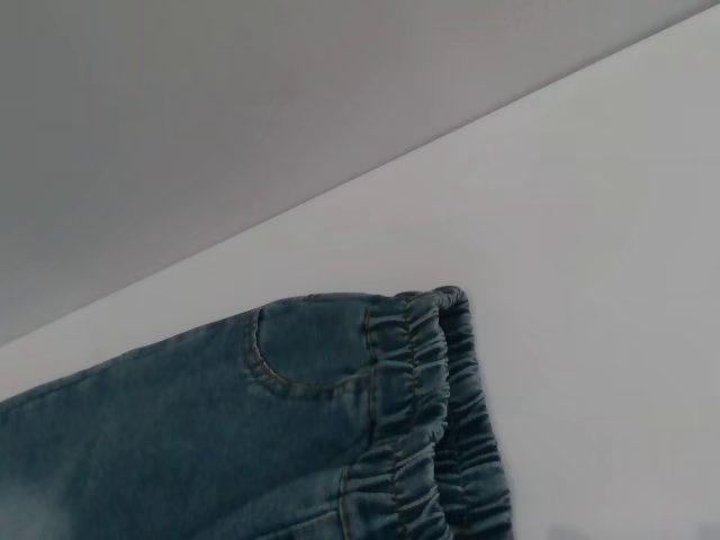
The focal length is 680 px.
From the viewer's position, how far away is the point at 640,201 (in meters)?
0.397

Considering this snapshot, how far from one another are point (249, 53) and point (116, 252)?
0.735ft

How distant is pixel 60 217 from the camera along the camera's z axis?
491 mm

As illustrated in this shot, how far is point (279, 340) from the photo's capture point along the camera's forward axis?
457 millimetres

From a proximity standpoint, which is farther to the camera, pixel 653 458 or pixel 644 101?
pixel 644 101

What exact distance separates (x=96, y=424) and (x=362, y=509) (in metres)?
0.262

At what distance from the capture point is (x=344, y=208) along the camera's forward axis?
0.518m

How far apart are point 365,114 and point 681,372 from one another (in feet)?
0.830

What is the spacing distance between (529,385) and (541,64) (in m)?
0.221

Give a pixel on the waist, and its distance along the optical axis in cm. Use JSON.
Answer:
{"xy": [433, 394], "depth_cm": 37.1}

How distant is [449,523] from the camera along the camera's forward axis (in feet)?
1.101

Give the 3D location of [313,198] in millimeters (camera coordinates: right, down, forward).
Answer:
(-43, -59, 540)

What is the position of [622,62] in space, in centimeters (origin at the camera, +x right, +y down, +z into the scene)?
(17.1, -14.1, 46.2)

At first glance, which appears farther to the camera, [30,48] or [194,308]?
[194,308]

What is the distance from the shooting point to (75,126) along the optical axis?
1.374 ft

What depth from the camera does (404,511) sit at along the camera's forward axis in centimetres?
32.7

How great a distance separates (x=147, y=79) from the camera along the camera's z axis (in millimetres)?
399
